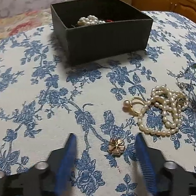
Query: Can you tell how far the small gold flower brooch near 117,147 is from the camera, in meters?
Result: Roughly 0.131 meters
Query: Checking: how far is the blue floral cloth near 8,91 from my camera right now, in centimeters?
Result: Roughly 16.5 centimeters
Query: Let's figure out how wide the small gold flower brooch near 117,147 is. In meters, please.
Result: Roughly 0.016 meters
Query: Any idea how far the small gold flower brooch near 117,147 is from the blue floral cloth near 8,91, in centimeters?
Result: Roughly 15.0 centimeters
